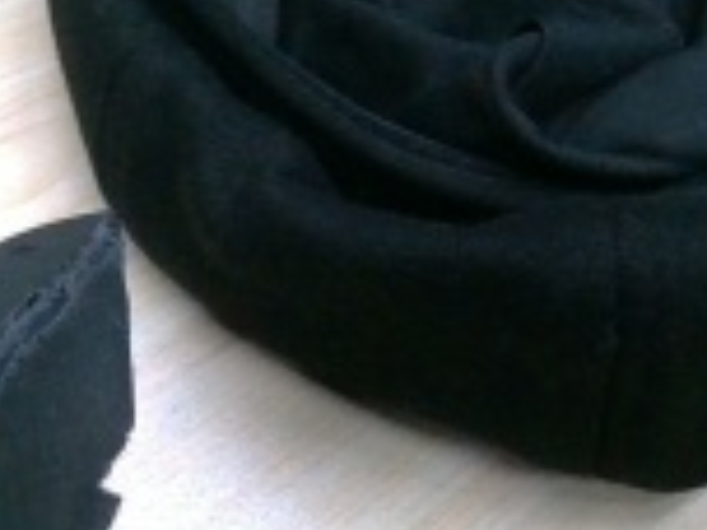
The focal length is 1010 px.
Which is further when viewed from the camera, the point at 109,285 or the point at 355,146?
the point at 355,146

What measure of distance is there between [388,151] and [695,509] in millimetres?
78

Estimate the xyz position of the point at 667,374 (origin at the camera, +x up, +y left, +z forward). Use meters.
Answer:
(-0.016, -0.045, 0.144)

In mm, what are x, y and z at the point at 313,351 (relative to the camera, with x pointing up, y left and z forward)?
(-14, 6, 170)

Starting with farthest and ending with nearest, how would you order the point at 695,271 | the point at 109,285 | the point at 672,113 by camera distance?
the point at 672,113 > the point at 695,271 > the point at 109,285

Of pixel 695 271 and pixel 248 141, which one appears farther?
pixel 248 141

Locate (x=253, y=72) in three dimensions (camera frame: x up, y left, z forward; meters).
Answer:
(0.033, 0.017, 0.170)

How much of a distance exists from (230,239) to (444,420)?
0.150ft

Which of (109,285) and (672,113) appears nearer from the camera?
(109,285)

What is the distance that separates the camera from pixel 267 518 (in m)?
0.164

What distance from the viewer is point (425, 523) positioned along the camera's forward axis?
0.164m

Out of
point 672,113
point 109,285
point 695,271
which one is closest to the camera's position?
point 109,285

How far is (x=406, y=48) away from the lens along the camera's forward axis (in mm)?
175

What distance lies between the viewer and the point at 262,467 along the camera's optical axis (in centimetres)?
16.9

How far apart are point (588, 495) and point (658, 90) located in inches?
2.66

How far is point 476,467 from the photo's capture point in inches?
6.67

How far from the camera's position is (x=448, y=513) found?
0.165 m

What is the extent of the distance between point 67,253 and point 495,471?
0.100 m

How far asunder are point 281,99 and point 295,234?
0.025 meters

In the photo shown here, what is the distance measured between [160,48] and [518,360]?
0.275 ft

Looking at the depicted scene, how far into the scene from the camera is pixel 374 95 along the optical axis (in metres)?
0.178

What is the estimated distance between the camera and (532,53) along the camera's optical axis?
16.3 centimetres

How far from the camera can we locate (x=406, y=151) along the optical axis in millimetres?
160
